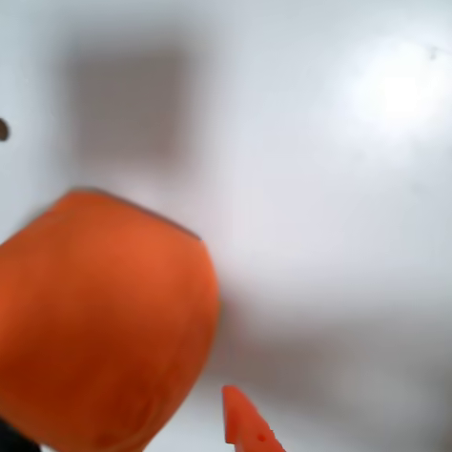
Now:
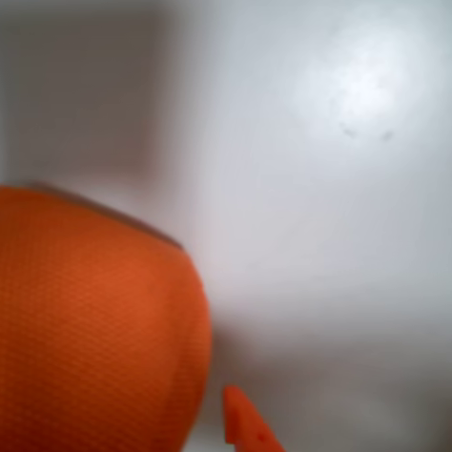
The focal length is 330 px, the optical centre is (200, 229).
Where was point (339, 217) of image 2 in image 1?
[327, 217]
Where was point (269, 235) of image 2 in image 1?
[269, 229]
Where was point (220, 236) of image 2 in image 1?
[230, 229]
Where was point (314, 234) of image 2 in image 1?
[306, 230]
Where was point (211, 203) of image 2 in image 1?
[223, 202]
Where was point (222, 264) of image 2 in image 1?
[232, 252]
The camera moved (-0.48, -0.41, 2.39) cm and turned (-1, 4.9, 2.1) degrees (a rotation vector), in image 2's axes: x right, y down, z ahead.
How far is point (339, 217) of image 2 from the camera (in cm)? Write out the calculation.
Same point in image 1: (327, 217)
Lens distortion: small
Without the rotation = (327, 217) rotated by (1, -4.9, -2.1) degrees = (295, 208)
Shift in x = 295 - 339 = -44 px
Pixels from centre = 295 - 200 = 95 px
Depth = (focal length * move right - pixels from centre * move ahead) / shift = (330 * (-0.48) - 95 * 2.39) / (-44) = (-158.4 - 227.05) / (-44) = -385.45 / (-44) = 8.8 cm
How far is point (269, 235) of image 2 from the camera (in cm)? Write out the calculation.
Same point in image 1: (269, 229)
Lens distortion: small
Without the rotation = (269, 229) rotated by (1, -4.9, -2.1) degrees = (240, 221)
Shift in x = 240 - 269 = -29 px
Pixels from centre = 240 - 200 = 40 px
Depth = (focal length * move right - pixels from centre * move ahead) / shift = (330 * (-0.48) - 40 * 2.39) / (-29) = (-158.4 - 95.6) / (-29) = -254 / (-29) = 8.8 cm
